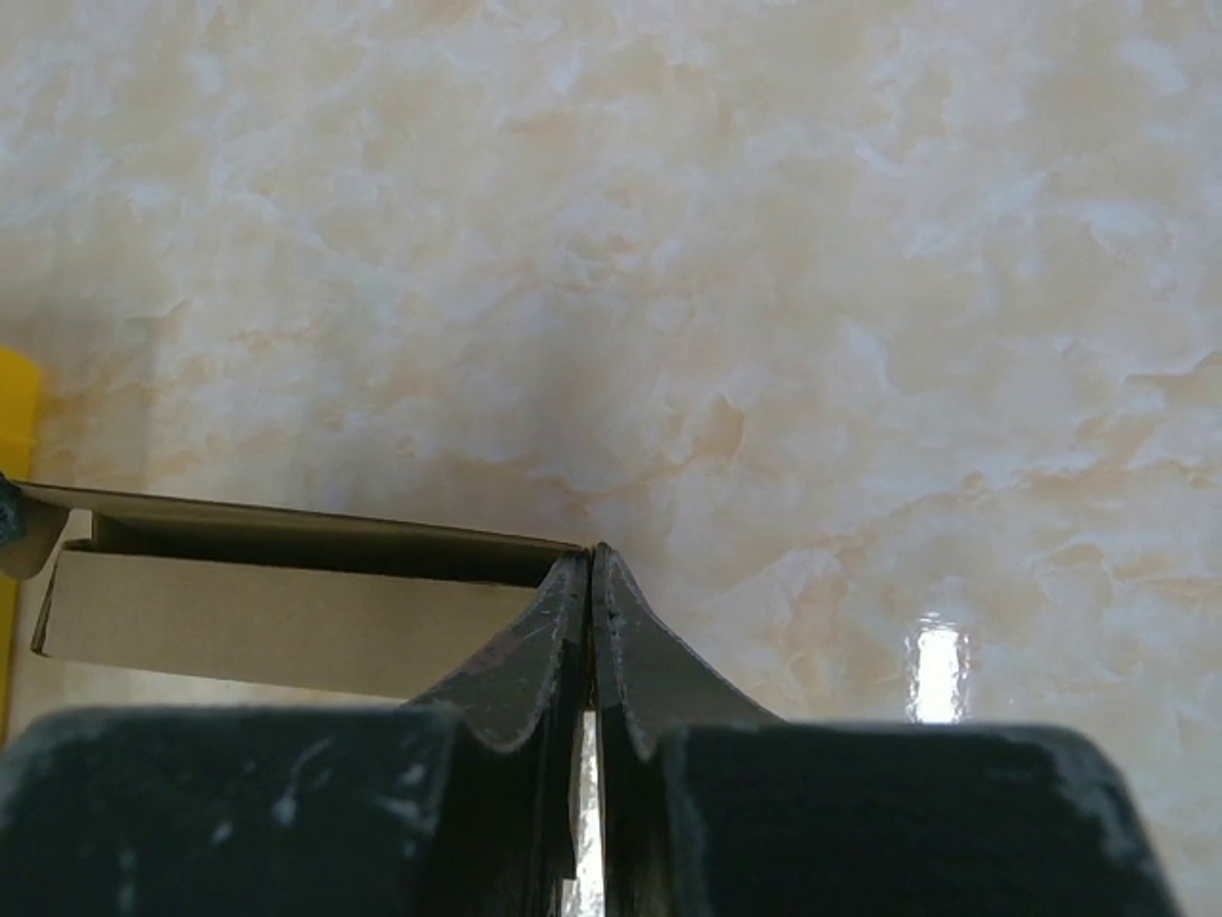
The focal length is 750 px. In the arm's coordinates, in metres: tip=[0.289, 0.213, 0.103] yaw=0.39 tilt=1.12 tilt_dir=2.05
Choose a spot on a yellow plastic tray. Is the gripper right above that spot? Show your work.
Yellow plastic tray: pixel (20, 373)
Where the gripper would land: (646, 597)
Error right in the image ≈ -0.230 m
Error up in the image ≈ 0.080 m
Image right, in the arm's axes = (cos(yaw), sin(yaw)) = (cos(0.39), sin(0.39)) = (0.925, 0.380)
Image up, in the arm's axes = (-sin(yaw), cos(yaw)) = (-0.380, 0.925)
Move = error right × image right + error up × image up = -0.230 × (0.925, 0.380) + 0.080 × (-0.380, 0.925) = (-0.243, -0.013) m
New position = tip + move = (0.289, 0.213) + (-0.243, -0.013) = (0.046, 0.200) m
Length of the move = √((-0.243)² + (-0.013)²) = 0.243 m
Lined up (within 0.02 m)? 0.243 ≥ 0.02, so no
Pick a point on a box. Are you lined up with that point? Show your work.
Box: pixel (184, 587)
Where the gripper would land: (646, 597)
Error right in the image ≈ -0.093 m
Error up in the image ≈ -0.004 m
Image right, in the arm's axes = (cos(yaw), sin(yaw)) = (cos(0.39), sin(0.39)) = (0.925, 0.380)
Image up, in the arm's axes = (-sin(yaw), cos(yaw)) = (-0.380, 0.925)
Move = error right × image right + error up × image up = -0.093 × (0.925, 0.380) + (-0.004) × (-0.380, 0.925) = (-0.085, -0.039) m
New position = tip + move = (0.289, 0.213) + (-0.085, -0.039) = (0.204, 0.174) m
Length of the move = √((-0.085)² + (-0.039)²) = 0.094 m
Lined up (within 0.02 m)? 0.094 ≥ 0.02, so no
